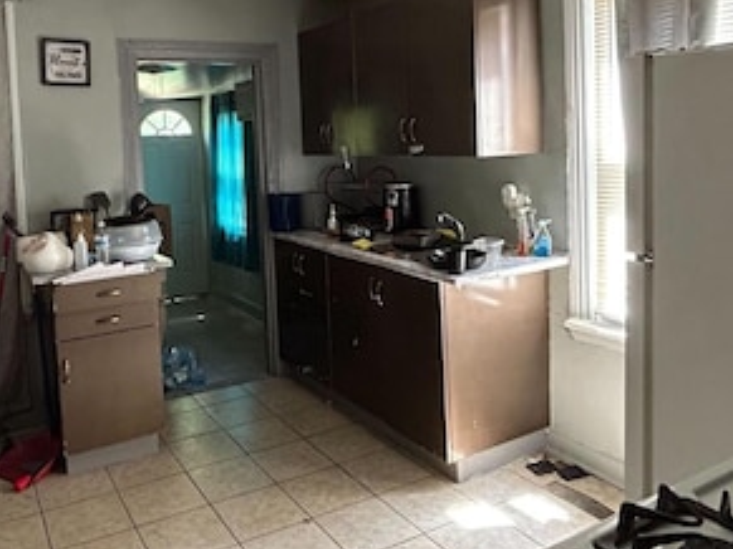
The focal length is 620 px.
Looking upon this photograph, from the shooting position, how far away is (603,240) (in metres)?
2.76

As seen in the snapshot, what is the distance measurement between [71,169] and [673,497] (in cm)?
302

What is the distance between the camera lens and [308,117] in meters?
3.73

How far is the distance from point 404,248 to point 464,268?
1.72ft

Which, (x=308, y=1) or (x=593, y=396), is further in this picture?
(x=308, y=1)

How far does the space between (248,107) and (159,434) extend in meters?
2.32

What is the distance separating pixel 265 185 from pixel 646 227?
2.55m

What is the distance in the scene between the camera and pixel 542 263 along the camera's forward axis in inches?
113

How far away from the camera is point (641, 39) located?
2321 millimetres

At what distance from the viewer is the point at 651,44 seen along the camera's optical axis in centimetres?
231

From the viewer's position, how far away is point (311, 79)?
3.64 m

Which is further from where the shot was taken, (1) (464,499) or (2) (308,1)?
(2) (308,1)

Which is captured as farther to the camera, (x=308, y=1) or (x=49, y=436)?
(x=308, y=1)

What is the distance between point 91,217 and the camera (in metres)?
2.96

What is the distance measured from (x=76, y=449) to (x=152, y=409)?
37 centimetres

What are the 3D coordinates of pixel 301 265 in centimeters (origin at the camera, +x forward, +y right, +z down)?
(358, -41, -8)

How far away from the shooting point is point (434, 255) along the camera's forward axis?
111 inches

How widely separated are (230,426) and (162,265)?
97cm

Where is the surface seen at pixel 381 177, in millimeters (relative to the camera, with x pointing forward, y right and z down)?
(3802, 65, -630)

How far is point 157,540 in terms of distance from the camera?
243 cm

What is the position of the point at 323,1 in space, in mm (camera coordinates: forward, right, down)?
(3769, -294, -1793)
